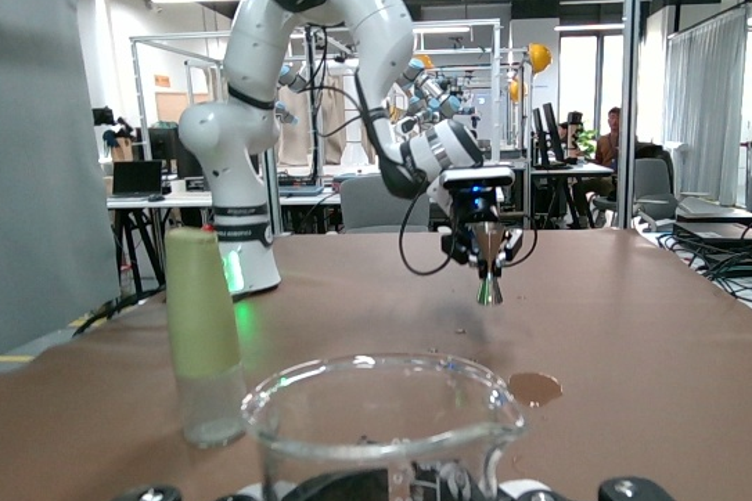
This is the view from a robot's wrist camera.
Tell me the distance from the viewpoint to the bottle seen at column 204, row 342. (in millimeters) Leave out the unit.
558
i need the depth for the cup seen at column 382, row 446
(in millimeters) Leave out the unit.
110
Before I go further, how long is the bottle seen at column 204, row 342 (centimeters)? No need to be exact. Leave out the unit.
24
